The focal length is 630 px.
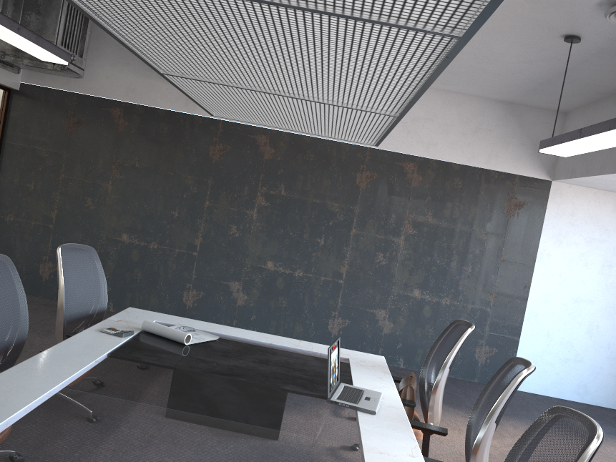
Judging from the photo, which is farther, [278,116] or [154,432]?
[278,116]

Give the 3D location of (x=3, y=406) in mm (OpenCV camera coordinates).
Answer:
(-1178, 680, 2455)

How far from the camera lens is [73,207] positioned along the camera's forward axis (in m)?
7.71

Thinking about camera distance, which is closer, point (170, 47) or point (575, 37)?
point (170, 47)

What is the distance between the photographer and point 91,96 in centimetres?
765

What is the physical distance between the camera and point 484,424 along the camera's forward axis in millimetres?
3002

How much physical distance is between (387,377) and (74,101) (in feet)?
18.1

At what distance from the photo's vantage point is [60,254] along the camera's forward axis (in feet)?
13.7

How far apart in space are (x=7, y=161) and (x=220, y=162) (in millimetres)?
2609

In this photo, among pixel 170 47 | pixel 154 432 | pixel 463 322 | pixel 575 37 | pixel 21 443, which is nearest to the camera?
pixel 21 443

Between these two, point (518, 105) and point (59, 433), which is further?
point (518, 105)

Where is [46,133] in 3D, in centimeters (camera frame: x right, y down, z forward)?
(-317, -119, 769)

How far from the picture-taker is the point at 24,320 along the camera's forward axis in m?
3.56

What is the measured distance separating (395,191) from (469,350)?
2118 millimetres

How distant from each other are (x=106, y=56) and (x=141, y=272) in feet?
8.66

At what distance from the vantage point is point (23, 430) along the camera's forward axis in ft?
7.49

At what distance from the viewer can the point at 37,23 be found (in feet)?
18.4

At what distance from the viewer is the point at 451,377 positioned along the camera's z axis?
764 cm

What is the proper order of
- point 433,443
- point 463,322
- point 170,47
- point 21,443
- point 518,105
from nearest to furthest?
point 21,443 < point 170,47 < point 463,322 < point 433,443 < point 518,105

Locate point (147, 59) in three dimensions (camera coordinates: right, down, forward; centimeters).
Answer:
(-81, -86, 318)

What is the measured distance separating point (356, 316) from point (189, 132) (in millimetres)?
2999

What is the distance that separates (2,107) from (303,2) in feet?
22.6

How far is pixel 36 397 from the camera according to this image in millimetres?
2610
